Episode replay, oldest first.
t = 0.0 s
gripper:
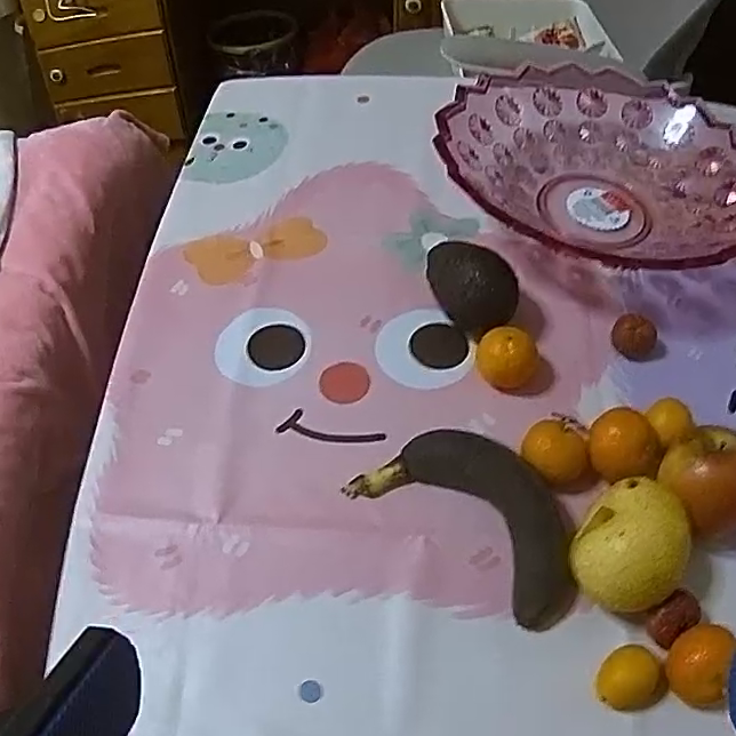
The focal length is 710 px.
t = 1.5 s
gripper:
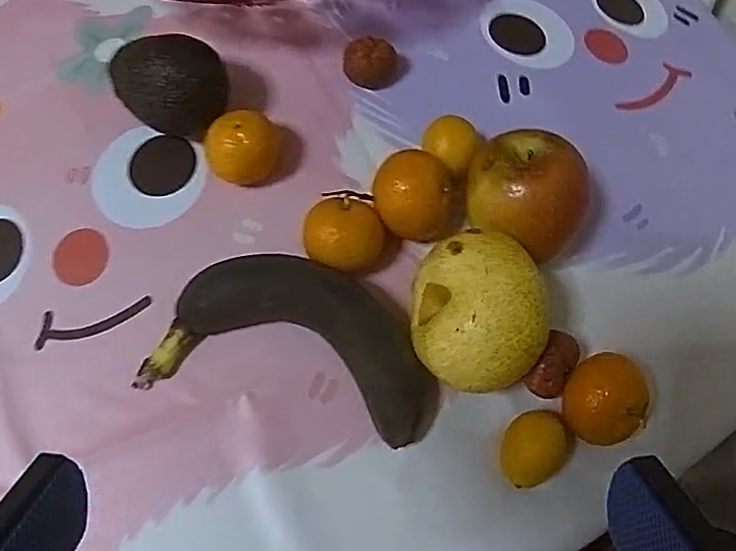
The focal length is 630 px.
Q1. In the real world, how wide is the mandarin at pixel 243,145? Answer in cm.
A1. Around 4.3 cm.

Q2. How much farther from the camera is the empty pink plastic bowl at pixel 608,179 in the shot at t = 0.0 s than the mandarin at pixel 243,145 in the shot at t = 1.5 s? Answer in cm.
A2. 27.2 cm.

